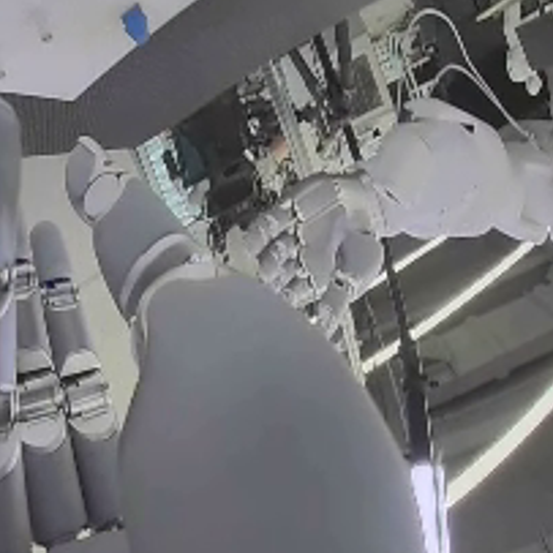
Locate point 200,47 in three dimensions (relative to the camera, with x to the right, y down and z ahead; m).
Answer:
(-0.087, -0.244, 0.453)

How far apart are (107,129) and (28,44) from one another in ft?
1.057

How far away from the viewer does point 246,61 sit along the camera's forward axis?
61.4 cm

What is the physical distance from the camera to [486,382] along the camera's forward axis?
324.9cm

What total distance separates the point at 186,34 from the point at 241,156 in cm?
152.7

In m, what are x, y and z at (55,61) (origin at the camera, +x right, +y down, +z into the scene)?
(-0.181, -0.159, 0.265)

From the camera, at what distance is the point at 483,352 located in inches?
135.63

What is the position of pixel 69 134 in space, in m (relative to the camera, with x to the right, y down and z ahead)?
(-0.278, -0.167, 0.447)

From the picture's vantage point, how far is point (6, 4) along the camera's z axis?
0.167 metres

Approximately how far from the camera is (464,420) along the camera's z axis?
3.048 m

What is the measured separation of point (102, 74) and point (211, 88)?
0.332 m

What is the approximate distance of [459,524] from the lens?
7.628ft

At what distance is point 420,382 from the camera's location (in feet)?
2.561

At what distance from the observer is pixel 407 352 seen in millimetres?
807

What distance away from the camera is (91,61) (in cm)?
30.8
